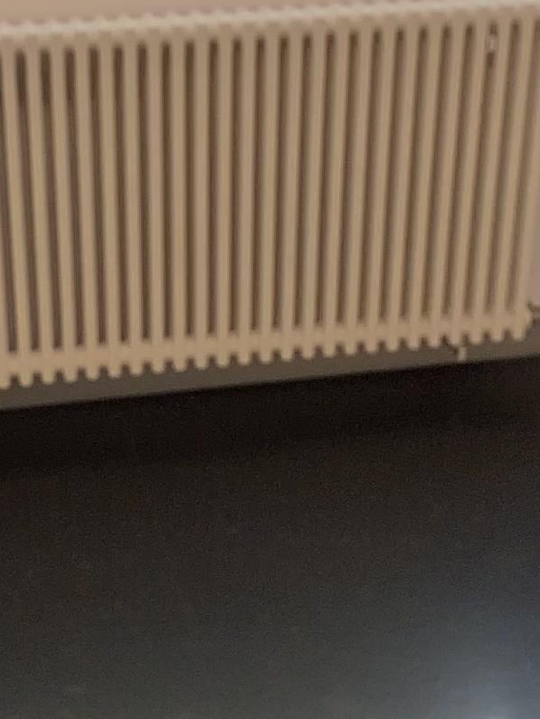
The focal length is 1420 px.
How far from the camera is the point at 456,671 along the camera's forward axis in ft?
7.72

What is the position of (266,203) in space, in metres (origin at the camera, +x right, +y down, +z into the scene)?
(-0.01, -0.31, 2.86)

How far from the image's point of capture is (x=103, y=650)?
237cm

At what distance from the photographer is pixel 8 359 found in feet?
9.47

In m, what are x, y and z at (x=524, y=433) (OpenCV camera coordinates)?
(0.52, 0.15, 3.02)

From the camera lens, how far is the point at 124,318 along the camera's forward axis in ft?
9.54

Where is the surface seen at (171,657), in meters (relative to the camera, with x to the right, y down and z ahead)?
(-0.16, 0.48, 2.36)

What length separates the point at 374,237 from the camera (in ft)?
9.67

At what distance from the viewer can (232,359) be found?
300 centimetres

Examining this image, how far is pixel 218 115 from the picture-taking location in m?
2.75

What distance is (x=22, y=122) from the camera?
2.70m

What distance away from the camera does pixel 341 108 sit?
2798 mm
